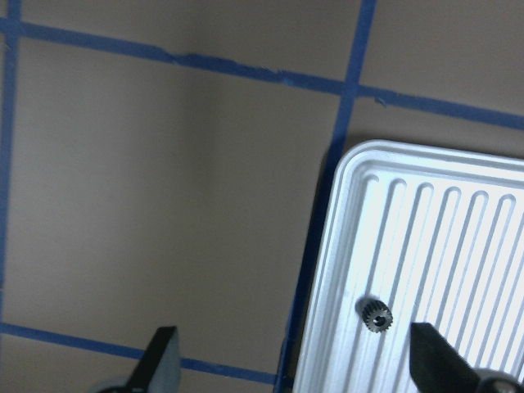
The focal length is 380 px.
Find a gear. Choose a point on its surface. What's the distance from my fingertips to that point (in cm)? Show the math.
Where the fingertips would meet: pixel (291, 333), depth ≈ 16.0 cm
Gear: pixel (377, 317), depth ≈ 29.5 cm
Forward = object depth - fingertip depth = 29.5 - 16.0 = 13.5 cm
Right of the fingertips ≈ 7.7 cm
Down from the fingertips ≈ 3.6 cm
Total distance = √(forward² + right² + down²) = √(13.5² + 7.7² + 3.6²) = 16.0 cm
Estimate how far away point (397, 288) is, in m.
0.295
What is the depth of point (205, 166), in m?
0.281
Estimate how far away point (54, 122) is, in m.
0.278
